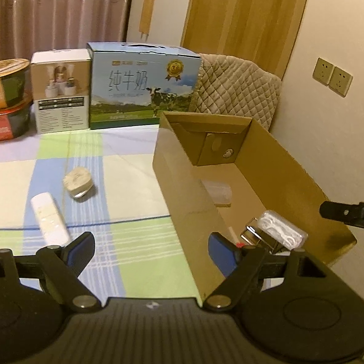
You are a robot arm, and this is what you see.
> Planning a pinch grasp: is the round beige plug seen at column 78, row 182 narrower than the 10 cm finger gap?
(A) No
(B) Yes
(B) Yes
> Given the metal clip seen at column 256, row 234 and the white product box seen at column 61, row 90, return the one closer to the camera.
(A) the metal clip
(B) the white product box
(A) the metal clip
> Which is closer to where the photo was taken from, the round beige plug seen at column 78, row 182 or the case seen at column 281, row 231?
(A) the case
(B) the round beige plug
(A) the case
